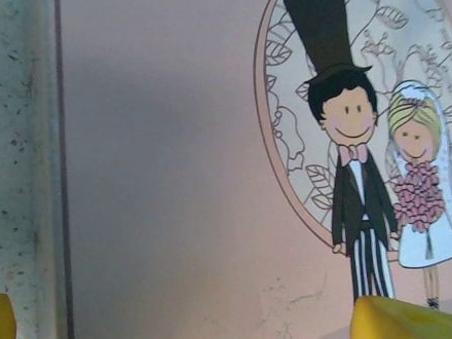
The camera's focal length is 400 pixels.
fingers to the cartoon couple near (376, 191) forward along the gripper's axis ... 5 cm
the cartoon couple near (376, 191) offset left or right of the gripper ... Right by 7 cm
